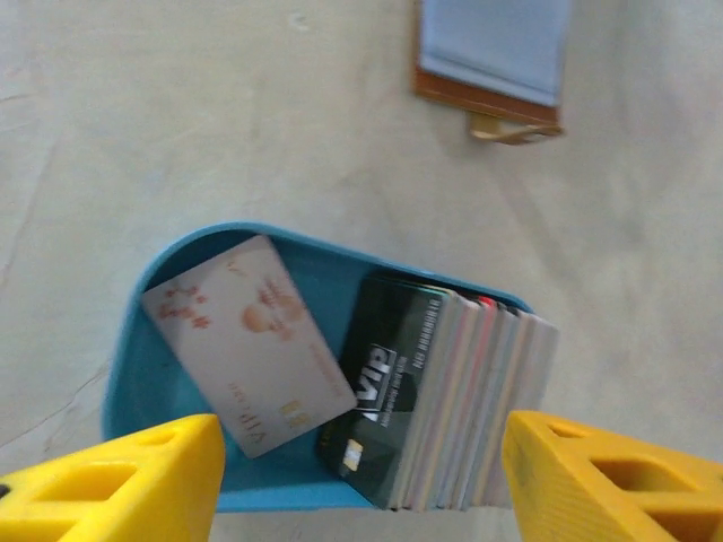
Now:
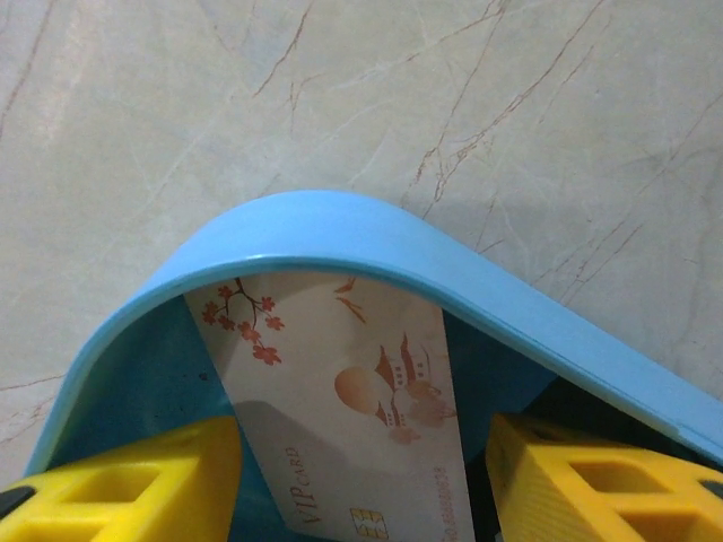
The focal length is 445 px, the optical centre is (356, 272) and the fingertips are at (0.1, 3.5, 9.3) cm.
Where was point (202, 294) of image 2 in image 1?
[156, 301]
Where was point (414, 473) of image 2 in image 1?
[301, 357]
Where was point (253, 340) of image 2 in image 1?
[191, 317]
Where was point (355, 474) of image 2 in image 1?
[272, 379]
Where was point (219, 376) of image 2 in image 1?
[176, 354]
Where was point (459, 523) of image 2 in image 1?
[336, 377]
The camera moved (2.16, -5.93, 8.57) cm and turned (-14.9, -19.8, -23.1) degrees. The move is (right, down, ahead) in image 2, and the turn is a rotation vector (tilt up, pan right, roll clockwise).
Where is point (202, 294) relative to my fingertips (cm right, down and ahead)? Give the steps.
Same point in image 1: (156, 301)
Lens distortion: small
Corrected for the turn = (156, 301) rotated by (14.9, 19.8, 23.1) degrees = (342, 141)
Disparity in y = 141 - 294 = -153 px
Pixels from centre = 141 - 272 = -131 px
Depth = (focal length * move down - pixels from centre * move ahead) / disparity = (445 * (-5.93) - (-131) * 8.57) / (-153) = (-2638.85 - (-1122.67)) / (-153) = -1516.18 / (-153) = 9.9 cm
Right of the camera = (x - centre x) * depth / focal length = (202 - 356) * 9.9 / 445 = -3.4 cm
Down from the camera = (y - centre y) * depth / focal length = (294 - 272) * 9.9 / 445 = 0.5 cm
Offset = (right, down, depth) - fingertips = (-3.4, 0.5, 9.9) - (0.1, 3.5, 9.3) = (-3.5, -3.0, 0.6) cm
If I closed now, would that point be between the fingertips? no
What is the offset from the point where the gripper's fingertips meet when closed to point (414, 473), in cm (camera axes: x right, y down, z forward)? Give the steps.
Same point in image 1: (301, 357)
Lens distortion: small
Corrected for the turn = (301, 357) rotated by (14.9, 19.8, 23.1) degrees = (447, 245)
Disparity in y = 245 - 473 = -228 px
Pixels from centre = 245 - 272 = -27 px
Depth = (focal length * move down - pixels from centre * move ahead) / disparity = (445 * (-5.93) - (-27) * 8.57) / (-228) = (-2638.85 - (-231.39)) / (-228) = -2407.46 / (-228) = 10.6 cm
Right of the camera = (x - centre x) * depth / focal length = (414 - 356) * 10.6 / 445 = 1.4 cm
Down from the camera = (y - centre y) * depth / focal length = (473 - 272) * 10.6 / 445 = 4.8 cm
Offset = (right, down, depth) - fingertips = (1.4, 4.8, 10.6) - (0.1, 3.5, 9.3) = (1.3, 1.3, 1.3) cm
If I closed now, would that point be between the fingertips? maybe
